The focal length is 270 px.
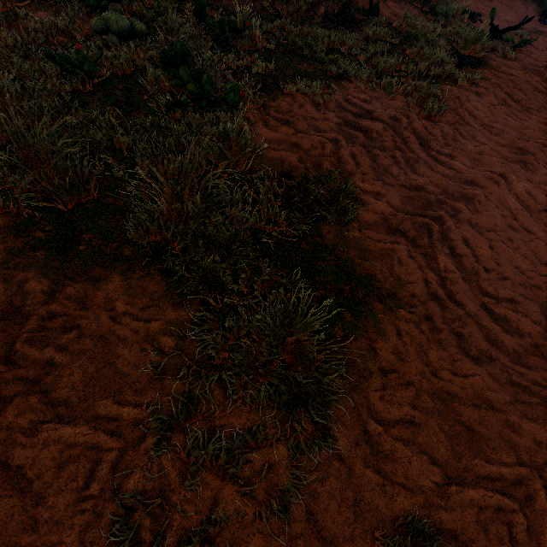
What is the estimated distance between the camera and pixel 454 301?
2.06 meters

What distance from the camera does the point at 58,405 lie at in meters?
1.35

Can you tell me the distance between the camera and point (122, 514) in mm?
1152

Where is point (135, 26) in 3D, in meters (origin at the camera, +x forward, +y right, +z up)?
(3.66, -1.85, 3.31)

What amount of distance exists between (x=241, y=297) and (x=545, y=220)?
3206 mm

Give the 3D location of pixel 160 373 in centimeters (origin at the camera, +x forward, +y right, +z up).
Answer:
(146, -61, -53)

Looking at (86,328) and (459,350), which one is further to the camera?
(459,350)

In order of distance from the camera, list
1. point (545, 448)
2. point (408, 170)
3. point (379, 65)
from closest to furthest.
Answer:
point (545, 448)
point (408, 170)
point (379, 65)

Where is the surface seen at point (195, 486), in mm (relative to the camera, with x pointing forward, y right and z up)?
(1158, -331, -903)

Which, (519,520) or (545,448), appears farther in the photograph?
(545,448)

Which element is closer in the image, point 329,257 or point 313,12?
point 329,257

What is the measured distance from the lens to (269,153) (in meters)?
2.74

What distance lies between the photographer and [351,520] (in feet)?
4.11

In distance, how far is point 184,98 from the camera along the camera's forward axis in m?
2.89

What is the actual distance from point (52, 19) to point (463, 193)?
5.38m

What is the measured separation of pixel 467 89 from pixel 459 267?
13.6 ft

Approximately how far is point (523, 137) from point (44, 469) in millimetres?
5913

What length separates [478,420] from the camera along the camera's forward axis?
1581 millimetres

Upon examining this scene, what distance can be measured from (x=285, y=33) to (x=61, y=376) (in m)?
5.77

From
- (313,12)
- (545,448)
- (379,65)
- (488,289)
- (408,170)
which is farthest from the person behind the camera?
(313,12)

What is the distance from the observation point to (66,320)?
5.16 feet

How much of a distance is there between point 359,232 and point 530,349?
143 cm

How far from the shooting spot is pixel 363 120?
3428 millimetres
